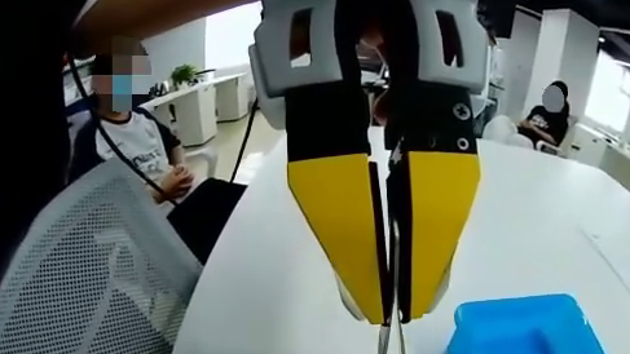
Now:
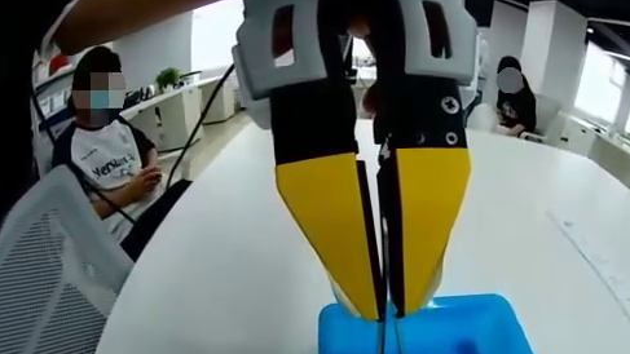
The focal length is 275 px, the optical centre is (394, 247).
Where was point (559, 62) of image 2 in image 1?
[571, 71]
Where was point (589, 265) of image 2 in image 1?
[613, 272]
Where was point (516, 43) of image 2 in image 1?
[529, 51]
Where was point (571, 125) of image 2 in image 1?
[582, 135]
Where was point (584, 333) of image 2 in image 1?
[613, 327]
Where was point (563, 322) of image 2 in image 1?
[598, 318]
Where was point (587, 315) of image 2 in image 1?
[615, 313]
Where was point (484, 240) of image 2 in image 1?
[533, 250]
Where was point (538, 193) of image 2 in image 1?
[567, 207]
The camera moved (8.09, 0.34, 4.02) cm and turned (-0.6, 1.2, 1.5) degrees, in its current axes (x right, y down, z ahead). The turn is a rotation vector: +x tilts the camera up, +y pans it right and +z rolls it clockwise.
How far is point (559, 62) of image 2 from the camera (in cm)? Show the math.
Same point in image 1: (571, 71)
Lens distortion: too large to triangulate
Estimated depth: about 289.5 cm
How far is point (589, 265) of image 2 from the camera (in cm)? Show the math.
Same point in image 1: (613, 272)
Lens distortion: too large to triangulate
Estimated depth: about 30.1 cm
